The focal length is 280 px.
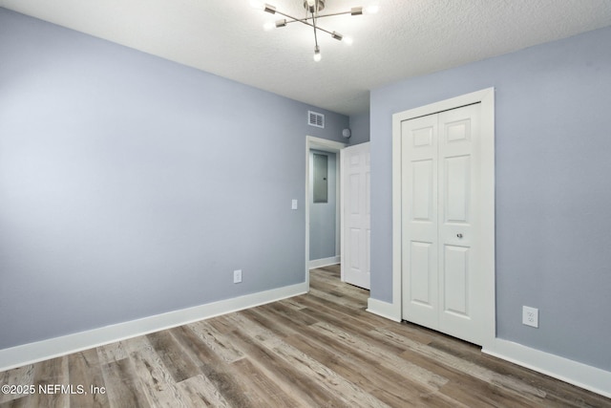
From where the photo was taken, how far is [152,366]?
2.10 meters

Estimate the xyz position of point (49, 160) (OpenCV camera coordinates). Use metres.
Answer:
(-1.98, -0.34, 2.19)

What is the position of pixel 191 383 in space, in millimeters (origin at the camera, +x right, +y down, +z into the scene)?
(-769, 1209, 1909)

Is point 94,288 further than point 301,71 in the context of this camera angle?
No

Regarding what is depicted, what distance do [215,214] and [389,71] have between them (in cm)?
233

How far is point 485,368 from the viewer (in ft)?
7.00

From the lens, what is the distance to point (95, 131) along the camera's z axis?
7.80 ft

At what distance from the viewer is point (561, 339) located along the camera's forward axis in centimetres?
208

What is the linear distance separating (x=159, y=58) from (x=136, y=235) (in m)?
1.68

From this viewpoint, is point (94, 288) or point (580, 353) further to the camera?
point (94, 288)

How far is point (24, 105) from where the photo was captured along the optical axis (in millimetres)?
2107

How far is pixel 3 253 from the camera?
6.69 feet

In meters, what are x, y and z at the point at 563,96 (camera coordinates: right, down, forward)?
(1.92, -0.80, 2.11)

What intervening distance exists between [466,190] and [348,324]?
1.72 metres

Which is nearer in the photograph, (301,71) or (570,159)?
(570,159)

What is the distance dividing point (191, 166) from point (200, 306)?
57.1 inches

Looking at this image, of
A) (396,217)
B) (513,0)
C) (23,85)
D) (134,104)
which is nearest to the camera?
(513,0)

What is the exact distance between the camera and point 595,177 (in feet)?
6.51

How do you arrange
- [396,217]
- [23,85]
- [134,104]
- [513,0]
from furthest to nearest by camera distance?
[396,217], [134,104], [23,85], [513,0]

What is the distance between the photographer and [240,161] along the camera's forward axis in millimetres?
3264

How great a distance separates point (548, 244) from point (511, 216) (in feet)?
1.02

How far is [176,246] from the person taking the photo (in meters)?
2.79

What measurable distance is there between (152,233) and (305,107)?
8.14ft
